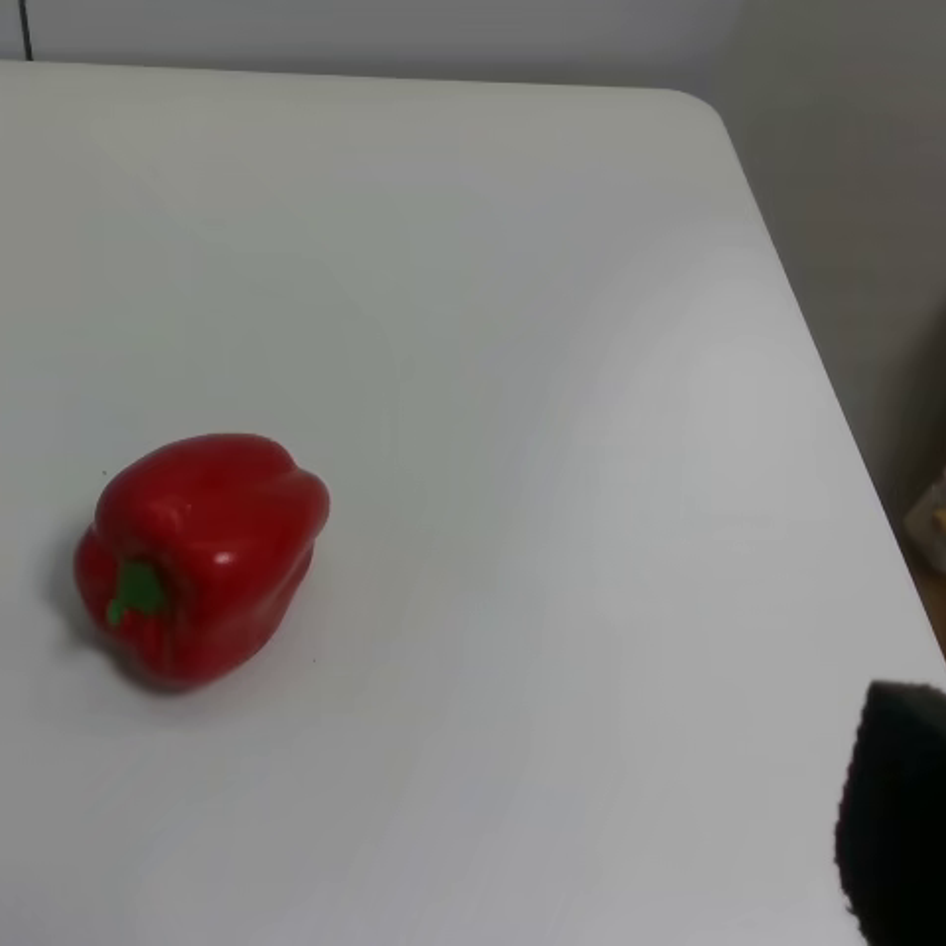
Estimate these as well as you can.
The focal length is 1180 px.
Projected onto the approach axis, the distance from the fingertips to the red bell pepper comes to 9 in.
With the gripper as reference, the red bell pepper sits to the left.
